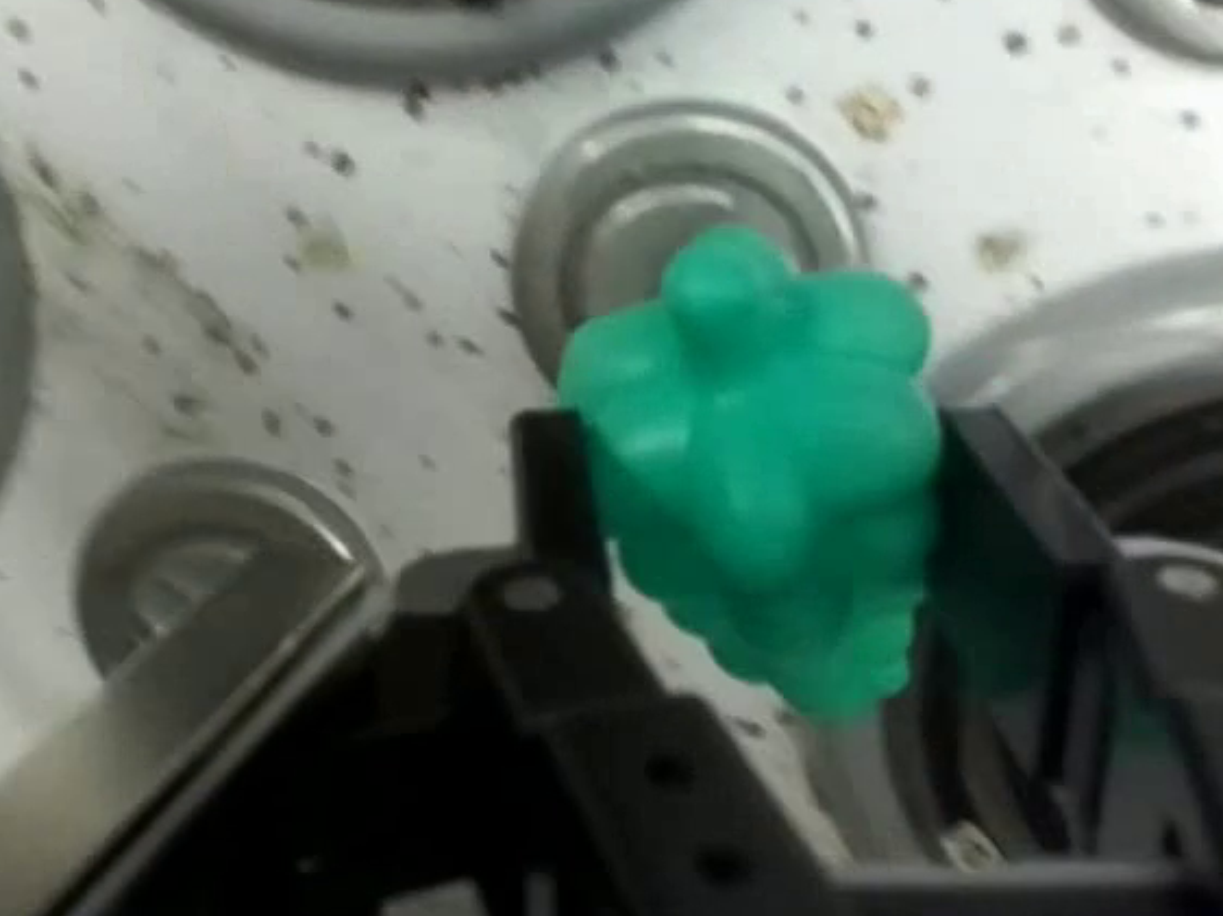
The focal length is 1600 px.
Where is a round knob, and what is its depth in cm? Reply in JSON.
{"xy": [664, 188], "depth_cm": 23.0}
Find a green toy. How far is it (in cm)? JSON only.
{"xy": [751, 421], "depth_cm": 15.7}
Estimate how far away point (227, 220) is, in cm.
24.5
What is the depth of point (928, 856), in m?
0.249
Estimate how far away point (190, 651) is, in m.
0.117
